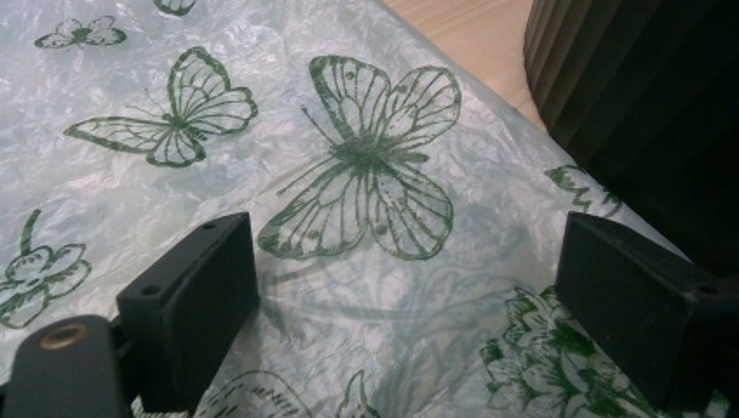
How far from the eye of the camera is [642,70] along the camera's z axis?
0.292ft

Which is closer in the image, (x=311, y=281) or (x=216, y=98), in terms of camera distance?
(x=311, y=281)

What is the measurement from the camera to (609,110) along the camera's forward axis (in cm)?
10.1

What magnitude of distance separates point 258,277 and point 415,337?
4.4cm

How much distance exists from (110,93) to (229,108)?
0.143ft

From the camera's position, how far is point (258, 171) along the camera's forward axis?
0.119 metres

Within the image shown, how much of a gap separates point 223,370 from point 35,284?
62 mm

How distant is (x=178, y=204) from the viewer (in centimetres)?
11.3

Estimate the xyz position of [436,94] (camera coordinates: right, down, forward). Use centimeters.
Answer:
(2.3, -3.9, 13.0)

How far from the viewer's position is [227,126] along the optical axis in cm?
12.8

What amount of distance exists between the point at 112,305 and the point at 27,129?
77 mm

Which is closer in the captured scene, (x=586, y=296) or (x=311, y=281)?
(x=586, y=296)

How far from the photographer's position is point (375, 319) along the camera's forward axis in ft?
0.319

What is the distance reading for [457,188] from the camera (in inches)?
4.53

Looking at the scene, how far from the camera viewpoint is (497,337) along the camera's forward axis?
94 mm

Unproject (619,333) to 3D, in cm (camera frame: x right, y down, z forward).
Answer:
(4.7, 2.4, 7.0)

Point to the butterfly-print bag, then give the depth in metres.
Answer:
(349, 175), 0.117 metres

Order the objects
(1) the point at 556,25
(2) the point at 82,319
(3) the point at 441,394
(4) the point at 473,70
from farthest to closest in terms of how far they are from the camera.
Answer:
1. (4) the point at 473,70
2. (1) the point at 556,25
3. (3) the point at 441,394
4. (2) the point at 82,319
